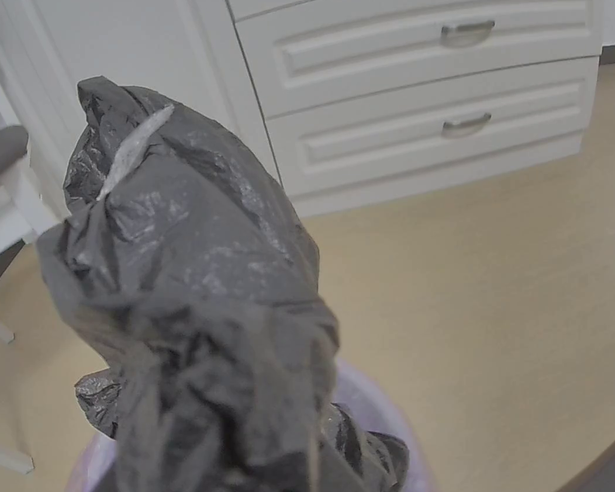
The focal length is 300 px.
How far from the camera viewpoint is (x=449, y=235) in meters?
0.609

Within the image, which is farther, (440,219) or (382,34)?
(440,219)

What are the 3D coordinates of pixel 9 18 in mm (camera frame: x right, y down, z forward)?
(-520, -405, 268)

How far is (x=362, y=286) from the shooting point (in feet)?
1.855

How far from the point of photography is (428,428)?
38.4 centimetres

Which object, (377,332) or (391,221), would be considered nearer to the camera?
(377,332)

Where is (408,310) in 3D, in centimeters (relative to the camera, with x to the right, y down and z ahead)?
(16.9, 10.7, 51.4)

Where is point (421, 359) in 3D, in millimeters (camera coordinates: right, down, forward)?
(172, 169, 454)

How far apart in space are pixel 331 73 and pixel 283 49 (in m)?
0.092

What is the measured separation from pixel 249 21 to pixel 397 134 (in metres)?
0.346

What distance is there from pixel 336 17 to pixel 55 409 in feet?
2.806

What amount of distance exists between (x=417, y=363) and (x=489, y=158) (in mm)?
480

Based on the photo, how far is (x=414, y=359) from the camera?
0.457 metres

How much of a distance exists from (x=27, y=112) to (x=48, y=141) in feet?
0.262

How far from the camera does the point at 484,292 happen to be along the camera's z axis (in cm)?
50.9

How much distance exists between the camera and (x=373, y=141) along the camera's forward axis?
58.0cm

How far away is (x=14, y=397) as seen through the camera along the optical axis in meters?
0.419

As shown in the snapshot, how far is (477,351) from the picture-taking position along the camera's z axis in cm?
44.4

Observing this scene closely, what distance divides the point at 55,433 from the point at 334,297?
22.04 inches

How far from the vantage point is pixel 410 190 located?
27.29 inches
